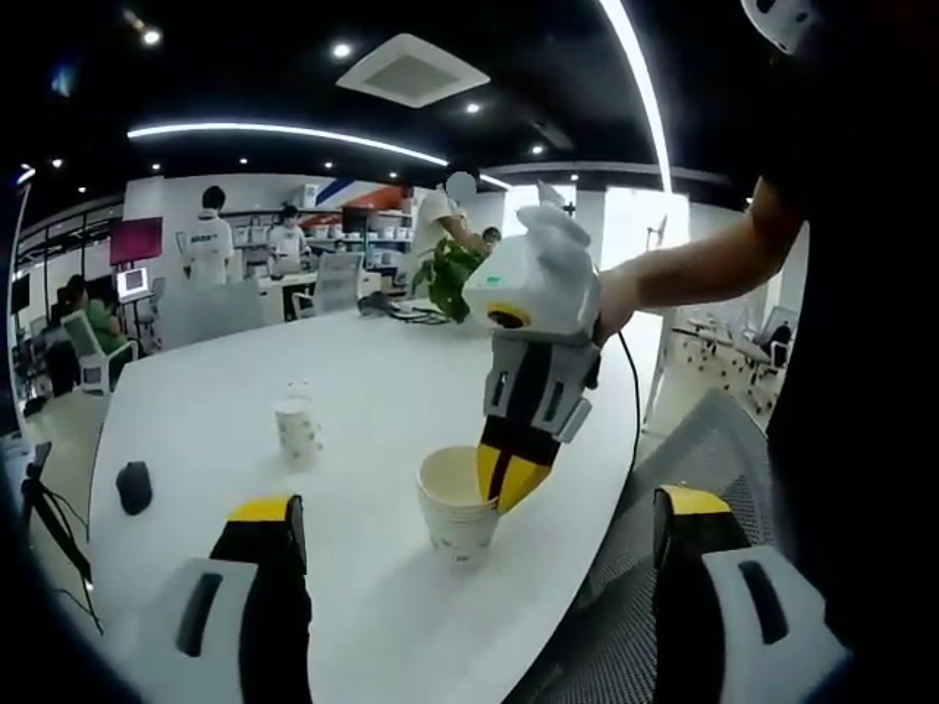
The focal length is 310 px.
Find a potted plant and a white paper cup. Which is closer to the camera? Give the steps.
Potted plant: at (451, 263), depth ≈ 88.4 cm
White paper cup: at (298, 431), depth ≈ 33.0 cm
Comparison: 33.0 < 88.4
Answer: white paper cup
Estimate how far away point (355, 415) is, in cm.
49.1
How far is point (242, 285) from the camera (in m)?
0.91
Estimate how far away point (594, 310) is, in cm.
18.9
